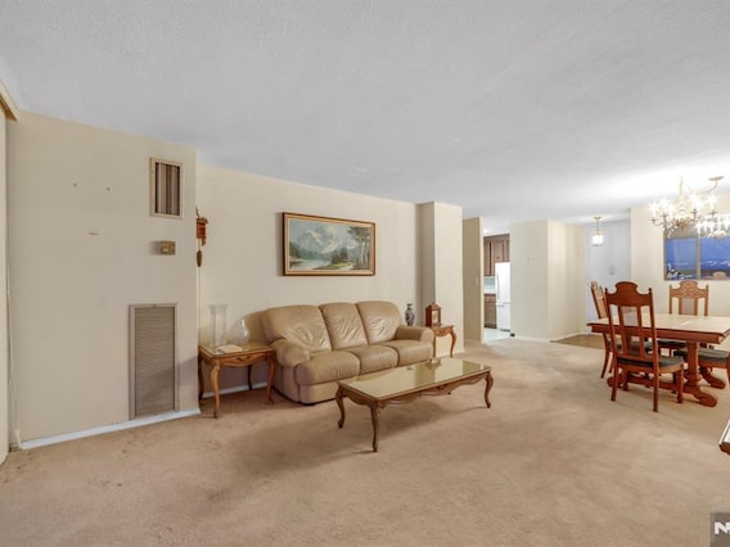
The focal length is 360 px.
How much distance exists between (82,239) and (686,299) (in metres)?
6.98

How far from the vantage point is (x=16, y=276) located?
9.08 feet

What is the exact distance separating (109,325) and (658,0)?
405cm

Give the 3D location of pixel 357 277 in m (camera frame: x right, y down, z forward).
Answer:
(-0.09, 0.06, 5.16)

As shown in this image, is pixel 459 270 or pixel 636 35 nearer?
pixel 636 35

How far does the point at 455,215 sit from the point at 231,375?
4101 millimetres

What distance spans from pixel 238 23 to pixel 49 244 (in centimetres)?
231

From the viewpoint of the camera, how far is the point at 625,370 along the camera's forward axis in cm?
362

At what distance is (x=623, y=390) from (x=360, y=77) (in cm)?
404

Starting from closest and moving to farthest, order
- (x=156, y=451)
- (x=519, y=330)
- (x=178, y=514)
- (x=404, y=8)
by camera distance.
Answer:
(x=404, y=8) → (x=178, y=514) → (x=156, y=451) → (x=519, y=330)

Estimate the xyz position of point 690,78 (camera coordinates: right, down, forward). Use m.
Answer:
(1.99, -1.19, 2.13)

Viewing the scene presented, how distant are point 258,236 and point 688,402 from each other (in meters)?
4.78

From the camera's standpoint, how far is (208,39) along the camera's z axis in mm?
1908

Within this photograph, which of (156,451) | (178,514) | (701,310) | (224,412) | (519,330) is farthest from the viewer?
(519,330)

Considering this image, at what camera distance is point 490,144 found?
327 cm

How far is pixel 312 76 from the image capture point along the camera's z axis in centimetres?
223

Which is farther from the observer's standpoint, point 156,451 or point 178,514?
point 156,451

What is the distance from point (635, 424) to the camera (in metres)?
2.94

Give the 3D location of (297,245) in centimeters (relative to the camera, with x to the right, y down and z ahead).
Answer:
(-83, -35, 456)

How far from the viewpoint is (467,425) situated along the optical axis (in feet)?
9.81

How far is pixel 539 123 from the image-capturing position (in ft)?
9.21

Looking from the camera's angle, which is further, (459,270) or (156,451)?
(459,270)

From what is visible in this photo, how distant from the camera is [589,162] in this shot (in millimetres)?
3678
